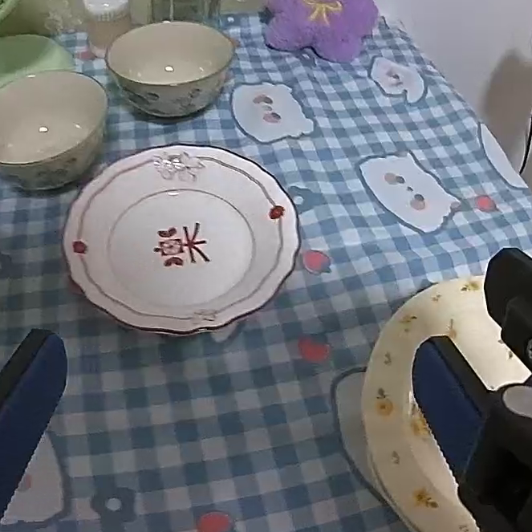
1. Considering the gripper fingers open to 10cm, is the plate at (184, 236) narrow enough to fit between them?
No.
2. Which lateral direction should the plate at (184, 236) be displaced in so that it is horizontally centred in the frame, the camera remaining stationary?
right
